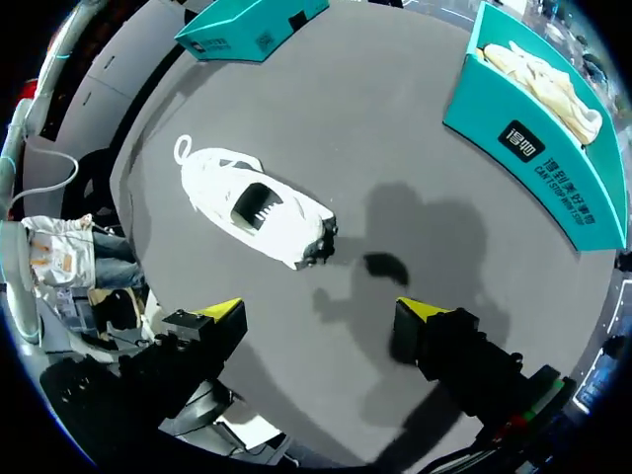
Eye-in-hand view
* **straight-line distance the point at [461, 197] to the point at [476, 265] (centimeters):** 9.5
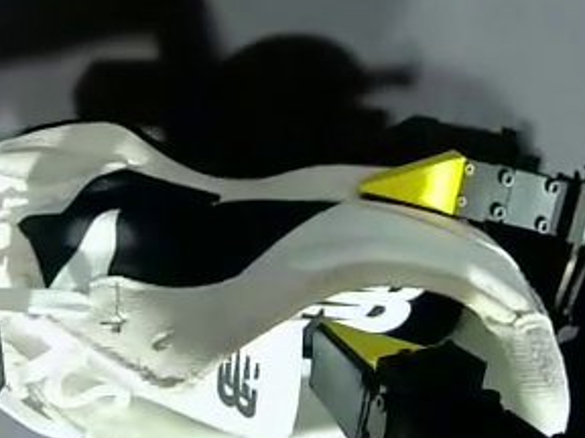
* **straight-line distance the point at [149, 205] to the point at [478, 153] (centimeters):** 15.1
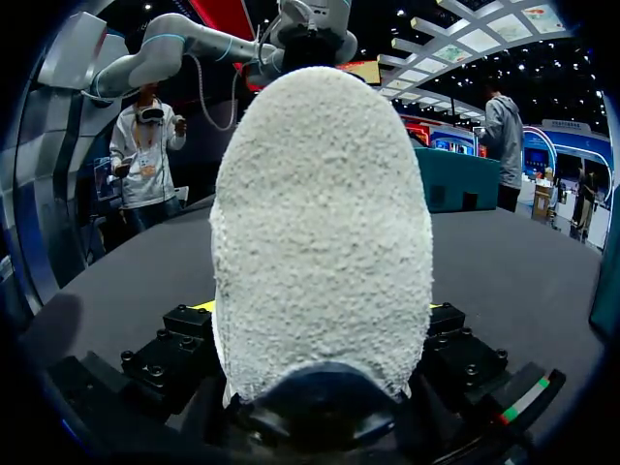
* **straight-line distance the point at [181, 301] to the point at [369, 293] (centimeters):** 17.4
